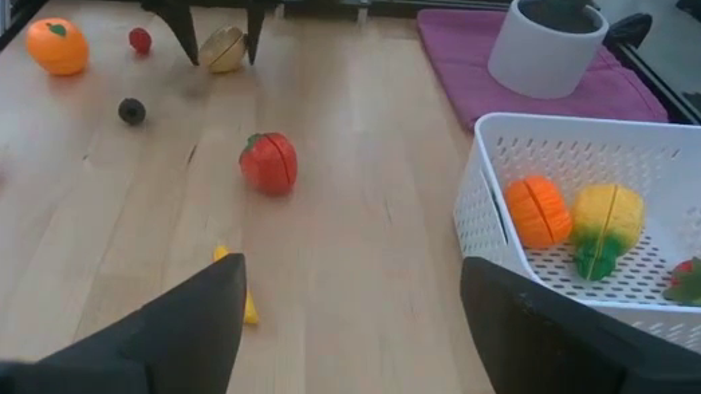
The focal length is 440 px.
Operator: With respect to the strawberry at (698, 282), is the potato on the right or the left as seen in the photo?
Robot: Left.
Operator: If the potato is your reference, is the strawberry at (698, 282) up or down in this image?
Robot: Down.
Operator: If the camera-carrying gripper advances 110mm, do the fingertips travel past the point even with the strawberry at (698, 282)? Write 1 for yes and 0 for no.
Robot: 0
